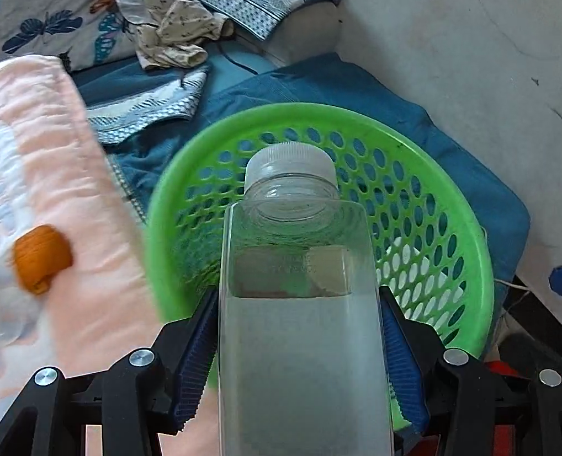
Q: What's the camera depth reading for the spot at pixel (282, 239)?
A: 11.5 centimetres
Q: Measure how far the spot at pixel (137, 185) and the spot at pixel (500, 17) are from each other.
A: 83.9 centimetres
Q: Where in the image can you see a white cap?
A: (291, 167)
